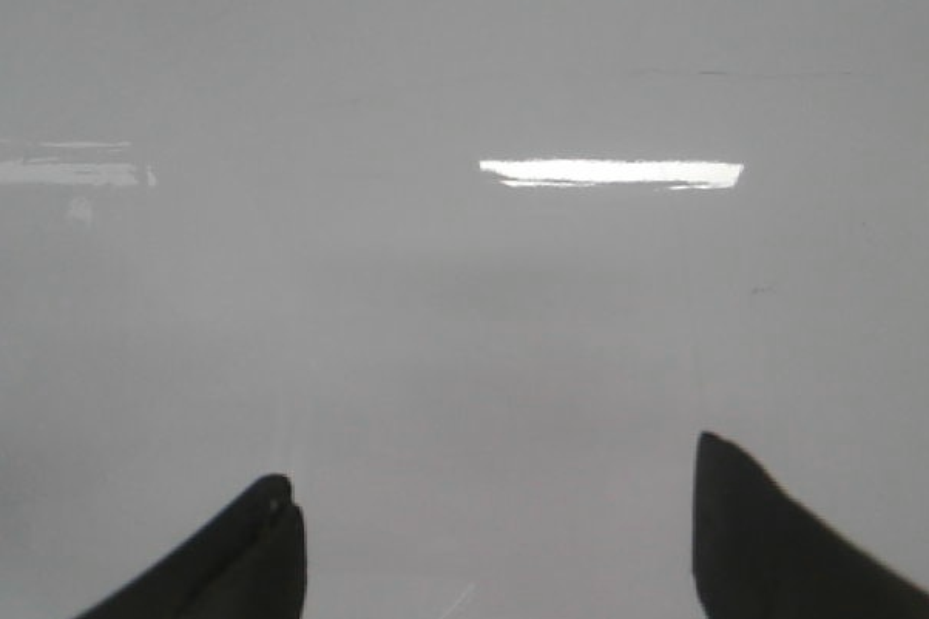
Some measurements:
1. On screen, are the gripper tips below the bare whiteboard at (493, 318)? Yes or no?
Yes
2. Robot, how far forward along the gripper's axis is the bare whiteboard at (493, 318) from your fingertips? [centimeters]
24.7 centimeters
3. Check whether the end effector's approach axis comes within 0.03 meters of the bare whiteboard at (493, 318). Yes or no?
No
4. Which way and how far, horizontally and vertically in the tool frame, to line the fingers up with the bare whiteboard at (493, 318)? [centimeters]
0.2 centimeters to the left / 6.0 centimeters down
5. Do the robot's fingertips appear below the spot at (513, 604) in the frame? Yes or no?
No
